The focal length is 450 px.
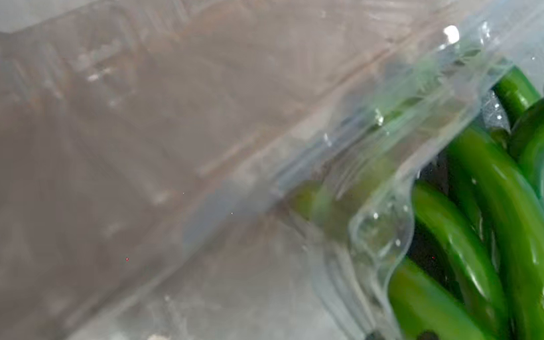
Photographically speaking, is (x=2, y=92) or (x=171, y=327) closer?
(x=2, y=92)

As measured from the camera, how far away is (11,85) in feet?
0.33

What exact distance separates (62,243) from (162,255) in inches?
0.80

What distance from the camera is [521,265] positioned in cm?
12.8

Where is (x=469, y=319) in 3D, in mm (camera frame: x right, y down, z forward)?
(56, 40, 122)

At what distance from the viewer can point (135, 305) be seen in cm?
12.2

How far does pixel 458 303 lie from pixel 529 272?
2.6 cm

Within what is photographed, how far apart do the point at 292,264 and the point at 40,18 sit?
0.08 meters

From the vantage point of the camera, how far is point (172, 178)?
119 millimetres

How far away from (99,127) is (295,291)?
7.0 centimetres

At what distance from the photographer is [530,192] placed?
0.13m

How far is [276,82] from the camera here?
125 millimetres

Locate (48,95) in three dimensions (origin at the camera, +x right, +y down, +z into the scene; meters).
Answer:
(-0.042, -0.015, 0.104)

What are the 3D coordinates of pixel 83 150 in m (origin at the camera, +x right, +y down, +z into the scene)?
(-0.037, -0.005, 0.109)

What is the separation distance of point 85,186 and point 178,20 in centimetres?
3.9

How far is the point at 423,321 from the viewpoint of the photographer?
120 millimetres

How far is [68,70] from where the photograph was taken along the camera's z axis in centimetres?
10.4

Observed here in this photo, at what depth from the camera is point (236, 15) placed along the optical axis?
0.12 m
